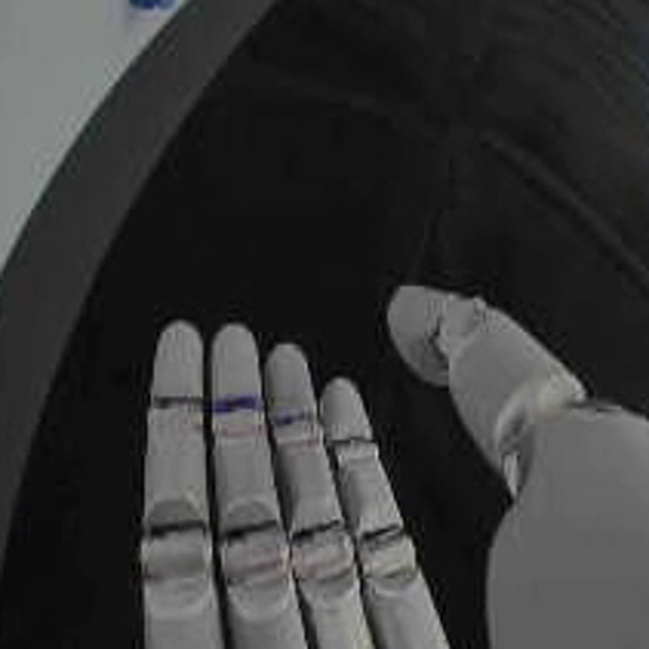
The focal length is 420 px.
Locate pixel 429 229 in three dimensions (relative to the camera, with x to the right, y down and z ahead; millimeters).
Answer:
(191, -149, 771)

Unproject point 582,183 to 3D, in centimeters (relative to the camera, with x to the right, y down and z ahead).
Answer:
(65.1, -33.9, 94.2)

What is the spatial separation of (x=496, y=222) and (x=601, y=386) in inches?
14.46

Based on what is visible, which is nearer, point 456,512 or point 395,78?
point 456,512

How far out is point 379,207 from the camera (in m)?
0.764

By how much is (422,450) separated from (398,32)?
2.679ft

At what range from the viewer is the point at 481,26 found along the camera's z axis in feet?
3.446

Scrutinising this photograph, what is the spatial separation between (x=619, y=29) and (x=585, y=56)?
50.4 centimetres

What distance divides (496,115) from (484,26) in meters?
0.308

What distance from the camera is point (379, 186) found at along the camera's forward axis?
0.780m

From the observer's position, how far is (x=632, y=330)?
0.823 m

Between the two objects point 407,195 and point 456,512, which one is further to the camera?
point 407,195

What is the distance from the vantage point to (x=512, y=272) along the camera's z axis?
78.5cm

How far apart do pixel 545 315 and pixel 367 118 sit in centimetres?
49.3

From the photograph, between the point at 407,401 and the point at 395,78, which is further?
the point at 395,78

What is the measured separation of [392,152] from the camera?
0.815 metres

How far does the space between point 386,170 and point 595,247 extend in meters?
0.553

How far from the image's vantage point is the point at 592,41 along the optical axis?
1.236m

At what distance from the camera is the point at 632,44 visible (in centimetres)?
137.3

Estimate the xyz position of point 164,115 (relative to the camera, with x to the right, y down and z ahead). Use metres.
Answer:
(-0.129, -0.132, 0.314)

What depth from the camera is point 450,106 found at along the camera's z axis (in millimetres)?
902
